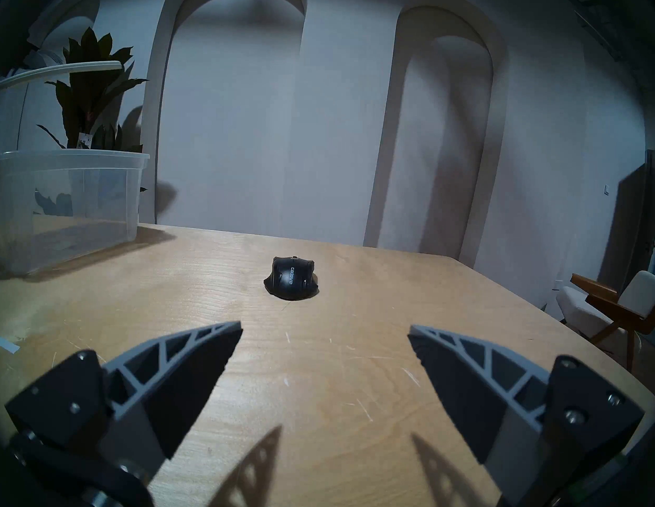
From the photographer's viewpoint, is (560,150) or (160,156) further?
(560,150)

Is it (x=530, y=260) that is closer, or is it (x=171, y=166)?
(x=171, y=166)

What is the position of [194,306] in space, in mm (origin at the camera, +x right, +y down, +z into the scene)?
(-148, 59, 272)

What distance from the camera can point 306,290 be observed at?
336 millimetres

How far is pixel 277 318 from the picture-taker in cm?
27.8

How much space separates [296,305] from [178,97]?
1.662m

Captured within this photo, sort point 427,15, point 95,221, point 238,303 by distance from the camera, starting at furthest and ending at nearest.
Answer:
point 427,15 → point 95,221 → point 238,303

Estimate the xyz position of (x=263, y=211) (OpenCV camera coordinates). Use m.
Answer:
(-0.401, -0.265, 1.588)

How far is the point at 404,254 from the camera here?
0.628m

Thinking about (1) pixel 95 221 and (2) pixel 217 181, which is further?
(2) pixel 217 181

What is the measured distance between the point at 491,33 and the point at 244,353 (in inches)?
88.82

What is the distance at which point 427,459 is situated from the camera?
5.38 inches

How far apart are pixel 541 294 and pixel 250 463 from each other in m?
2.448

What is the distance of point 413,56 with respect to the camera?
1457mm

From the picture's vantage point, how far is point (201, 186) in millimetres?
1502

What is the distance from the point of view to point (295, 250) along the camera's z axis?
0.539 m

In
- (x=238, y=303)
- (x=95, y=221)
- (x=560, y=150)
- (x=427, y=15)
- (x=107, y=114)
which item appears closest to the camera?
(x=238, y=303)

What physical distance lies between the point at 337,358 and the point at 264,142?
1.518m

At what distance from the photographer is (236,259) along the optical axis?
0.434 meters

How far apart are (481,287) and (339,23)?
149.8cm

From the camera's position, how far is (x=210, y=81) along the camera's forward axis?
4.417ft

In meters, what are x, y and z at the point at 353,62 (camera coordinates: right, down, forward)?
(0.140, -1.019, 1.253)

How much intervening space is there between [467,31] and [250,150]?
170.7 centimetres
